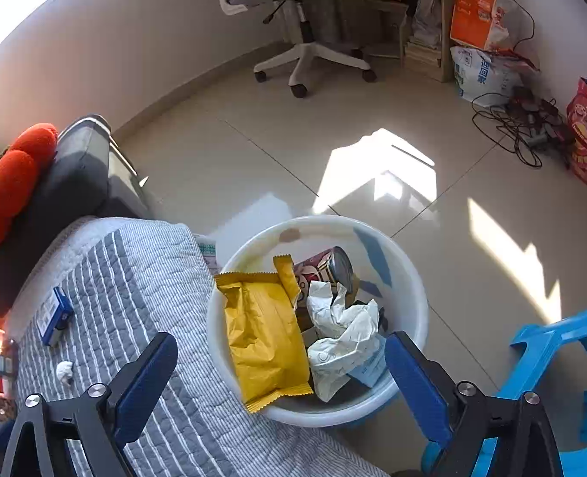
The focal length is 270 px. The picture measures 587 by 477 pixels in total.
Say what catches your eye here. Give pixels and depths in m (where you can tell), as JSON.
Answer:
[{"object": "white bin", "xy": [407, 279], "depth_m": 0.211}, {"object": "blue plastic stool", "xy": [572, 393]}, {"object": "can", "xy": [330, 266], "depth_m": 0.247}, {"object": "yellow wrapper", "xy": [264, 337], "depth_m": 0.200}, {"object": "office chair", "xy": [302, 14]}]

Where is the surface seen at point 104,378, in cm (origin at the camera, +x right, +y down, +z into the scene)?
(-24.2, 17.5, 24.1)

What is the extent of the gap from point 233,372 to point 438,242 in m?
0.528

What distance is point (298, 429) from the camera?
21.9 cm

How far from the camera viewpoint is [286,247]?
10.77 inches

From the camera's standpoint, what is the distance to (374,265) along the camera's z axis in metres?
0.265

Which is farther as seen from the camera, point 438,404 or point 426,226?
point 426,226

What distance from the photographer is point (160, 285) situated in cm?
29.5

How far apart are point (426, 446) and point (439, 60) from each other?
1.342 m

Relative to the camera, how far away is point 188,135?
1.021 meters

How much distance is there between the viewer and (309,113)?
2.959 ft

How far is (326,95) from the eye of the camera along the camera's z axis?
0.958 metres

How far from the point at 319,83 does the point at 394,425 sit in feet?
4.002

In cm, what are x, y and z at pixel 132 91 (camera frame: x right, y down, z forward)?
(-86.3, -83.2, 109.6)

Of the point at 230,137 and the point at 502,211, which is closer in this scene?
the point at 502,211

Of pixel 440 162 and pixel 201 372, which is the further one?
pixel 440 162

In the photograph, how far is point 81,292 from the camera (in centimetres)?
32.0

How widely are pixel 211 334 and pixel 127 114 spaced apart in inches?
59.39
